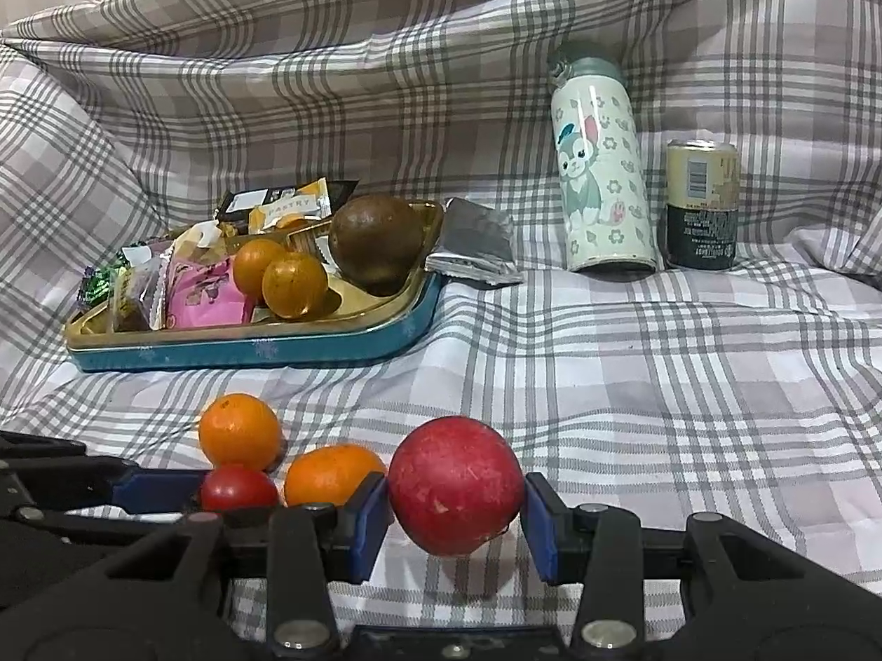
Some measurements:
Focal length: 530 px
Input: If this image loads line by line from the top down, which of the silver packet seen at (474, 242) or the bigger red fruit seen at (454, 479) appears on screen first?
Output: the silver packet
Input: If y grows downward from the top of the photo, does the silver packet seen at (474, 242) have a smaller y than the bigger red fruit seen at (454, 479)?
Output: yes
